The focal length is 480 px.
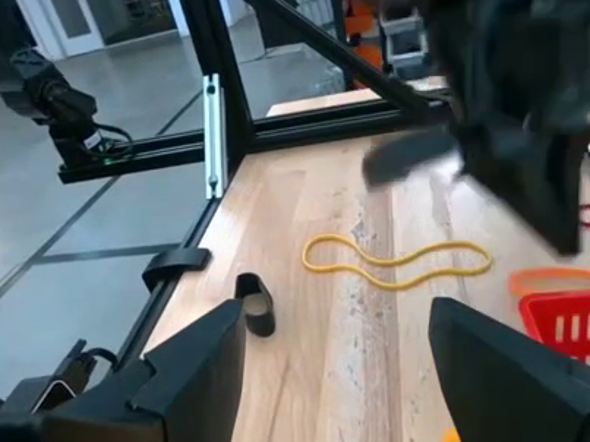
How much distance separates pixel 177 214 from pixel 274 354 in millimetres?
2169

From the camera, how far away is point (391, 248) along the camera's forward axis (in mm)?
384

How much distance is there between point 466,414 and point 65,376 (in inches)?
10.34

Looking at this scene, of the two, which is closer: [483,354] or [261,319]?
[483,354]

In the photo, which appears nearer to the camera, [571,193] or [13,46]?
[571,193]

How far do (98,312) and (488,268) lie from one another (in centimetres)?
176.2

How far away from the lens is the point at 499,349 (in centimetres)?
7.7

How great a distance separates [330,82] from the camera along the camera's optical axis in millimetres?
2732

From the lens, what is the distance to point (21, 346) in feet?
5.727

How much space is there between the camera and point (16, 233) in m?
2.635

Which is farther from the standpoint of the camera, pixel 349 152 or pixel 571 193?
pixel 349 152

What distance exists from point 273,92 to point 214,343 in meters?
3.338

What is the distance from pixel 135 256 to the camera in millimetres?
2124

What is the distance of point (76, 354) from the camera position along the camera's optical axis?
0.985 ft

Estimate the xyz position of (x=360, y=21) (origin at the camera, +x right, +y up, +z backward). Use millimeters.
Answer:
(349, 1059, -2546)

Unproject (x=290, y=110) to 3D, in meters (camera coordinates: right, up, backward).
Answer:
(-0.007, 0.165, -0.717)

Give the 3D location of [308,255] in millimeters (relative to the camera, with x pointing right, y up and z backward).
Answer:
(11, -29, -402)

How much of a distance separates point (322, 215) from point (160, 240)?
187.8cm

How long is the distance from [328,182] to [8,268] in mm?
2318

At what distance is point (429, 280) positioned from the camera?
0.342 m

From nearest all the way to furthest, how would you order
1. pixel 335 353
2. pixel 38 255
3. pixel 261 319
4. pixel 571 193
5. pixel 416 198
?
pixel 571 193
pixel 335 353
pixel 261 319
pixel 416 198
pixel 38 255

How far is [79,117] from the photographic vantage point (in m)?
0.655

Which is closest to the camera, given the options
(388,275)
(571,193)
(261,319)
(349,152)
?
(571,193)
